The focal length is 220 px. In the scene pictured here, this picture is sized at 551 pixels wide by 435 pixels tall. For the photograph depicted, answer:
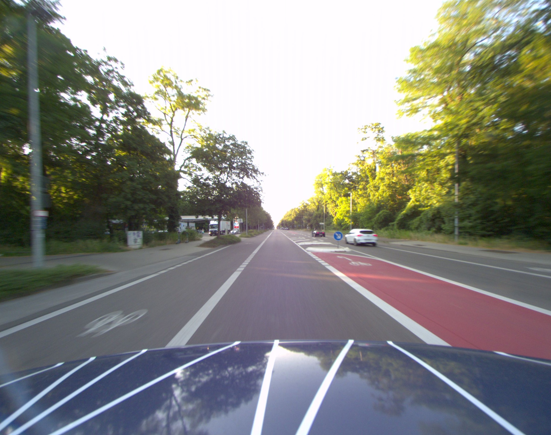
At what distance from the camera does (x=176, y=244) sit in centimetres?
2219

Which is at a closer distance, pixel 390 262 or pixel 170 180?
pixel 390 262

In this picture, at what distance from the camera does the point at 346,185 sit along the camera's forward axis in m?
64.1

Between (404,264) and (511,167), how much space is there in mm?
6696

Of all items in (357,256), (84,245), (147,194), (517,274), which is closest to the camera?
(517,274)

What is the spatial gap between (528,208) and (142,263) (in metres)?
23.9

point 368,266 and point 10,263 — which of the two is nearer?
point 368,266

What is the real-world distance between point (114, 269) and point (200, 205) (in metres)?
11.5

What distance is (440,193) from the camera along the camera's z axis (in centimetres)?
2524

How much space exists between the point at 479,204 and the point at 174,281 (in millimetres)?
23330

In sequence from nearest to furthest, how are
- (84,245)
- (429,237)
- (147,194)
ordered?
1. (84,245)
2. (147,194)
3. (429,237)

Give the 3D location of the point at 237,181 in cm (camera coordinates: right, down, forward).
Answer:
(-415, -387, 2422)

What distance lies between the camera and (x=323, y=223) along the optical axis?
3051 inches

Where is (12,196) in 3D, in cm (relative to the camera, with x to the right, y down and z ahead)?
(-2965, -227, 2521)

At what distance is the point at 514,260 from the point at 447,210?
10.1 metres

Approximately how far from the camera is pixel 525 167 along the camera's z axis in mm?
9557

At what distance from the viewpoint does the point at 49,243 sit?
1917 centimetres

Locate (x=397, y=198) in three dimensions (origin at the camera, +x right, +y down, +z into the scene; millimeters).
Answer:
(18735, -2876, 34048)

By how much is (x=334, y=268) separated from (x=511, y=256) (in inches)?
394

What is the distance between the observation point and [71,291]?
6.64 m

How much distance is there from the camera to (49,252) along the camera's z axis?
15.8m

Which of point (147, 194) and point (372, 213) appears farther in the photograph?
point (372, 213)

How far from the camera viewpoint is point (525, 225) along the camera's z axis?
13.7 m
